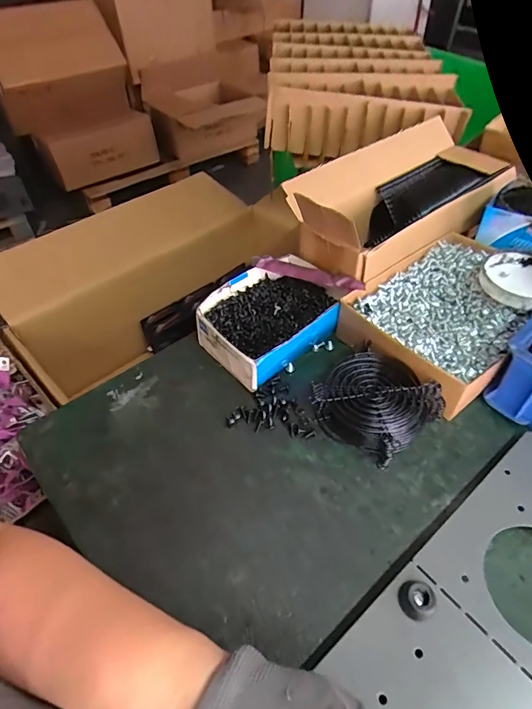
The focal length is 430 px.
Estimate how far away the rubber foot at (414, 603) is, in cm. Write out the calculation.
Opposite edges: (416, 580), (416, 621)
True span: about 2.9 cm
Span in pixels = 621 - 580 = 41 px
Depth = focal length * true span / span in pixels = 430 * 2.9 / 41 = 30.4 cm
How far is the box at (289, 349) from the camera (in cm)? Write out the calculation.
Opposite edges: (235, 378), (338, 303)
True span: about 14.9 cm
Span in pixels = sqrt((338 - 235)^2 + (378 - 303)^2) = 127 px
Depth = focal length * true span / span in pixels = 430 * 14.9 / 127 = 50.4 cm
